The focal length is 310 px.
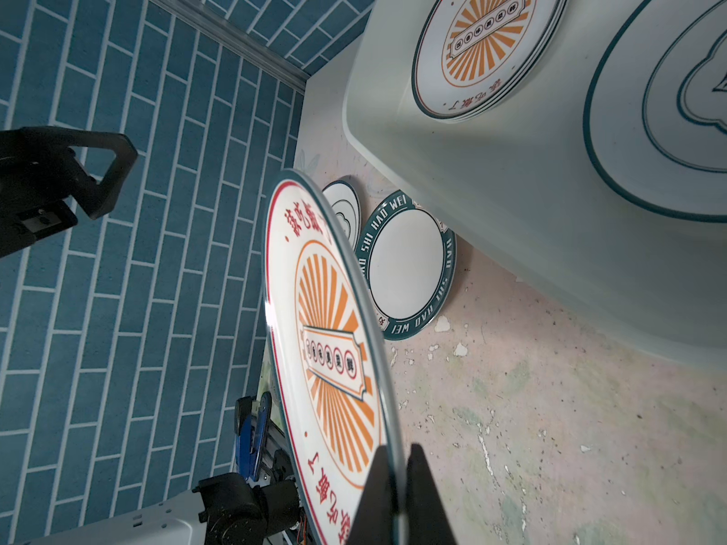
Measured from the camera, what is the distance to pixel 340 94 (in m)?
0.614

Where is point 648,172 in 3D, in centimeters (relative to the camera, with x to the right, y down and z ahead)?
(20.5, -6.8, 20.2)

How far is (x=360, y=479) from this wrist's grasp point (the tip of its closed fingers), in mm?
61

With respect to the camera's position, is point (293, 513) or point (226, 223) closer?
point (293, 513)

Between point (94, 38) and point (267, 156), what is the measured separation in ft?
1.011

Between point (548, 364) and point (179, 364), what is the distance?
69.3 centimetres

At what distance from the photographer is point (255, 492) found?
46.2 centimetres

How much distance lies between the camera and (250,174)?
2.428 feet

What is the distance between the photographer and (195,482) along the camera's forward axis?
70.0 cm

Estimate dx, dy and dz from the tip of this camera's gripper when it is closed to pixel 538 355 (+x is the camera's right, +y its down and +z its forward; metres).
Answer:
(0.144, 0.013, 0.158)

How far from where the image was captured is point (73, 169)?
0.806ft

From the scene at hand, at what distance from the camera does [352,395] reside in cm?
13.7

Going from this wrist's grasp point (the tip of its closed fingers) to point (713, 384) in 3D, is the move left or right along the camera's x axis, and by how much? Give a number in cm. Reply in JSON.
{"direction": "right", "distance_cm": 20.9}

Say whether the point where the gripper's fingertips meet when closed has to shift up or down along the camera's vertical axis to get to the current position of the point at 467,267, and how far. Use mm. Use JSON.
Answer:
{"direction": "up", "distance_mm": 59}

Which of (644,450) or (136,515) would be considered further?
(136,515)

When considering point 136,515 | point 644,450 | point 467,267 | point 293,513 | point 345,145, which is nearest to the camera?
point 644,450

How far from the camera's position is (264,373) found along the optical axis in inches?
27.77

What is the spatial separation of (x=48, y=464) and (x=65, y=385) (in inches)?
4.94

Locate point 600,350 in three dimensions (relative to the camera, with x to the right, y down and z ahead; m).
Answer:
(0.182, 0.056, 0.215)

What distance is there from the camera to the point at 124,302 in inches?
24.34

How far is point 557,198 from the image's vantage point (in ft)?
0.829

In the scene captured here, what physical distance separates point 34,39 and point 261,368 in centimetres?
65.1

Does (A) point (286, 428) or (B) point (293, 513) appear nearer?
(A) point (286, 428)

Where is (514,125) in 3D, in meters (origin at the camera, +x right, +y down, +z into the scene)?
(0.153, -0.137, 0.298)

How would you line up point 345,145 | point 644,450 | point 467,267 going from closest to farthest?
point 644,450
point 467,267
point 345,145

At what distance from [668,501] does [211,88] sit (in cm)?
87.4

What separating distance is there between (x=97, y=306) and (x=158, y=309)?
87mm
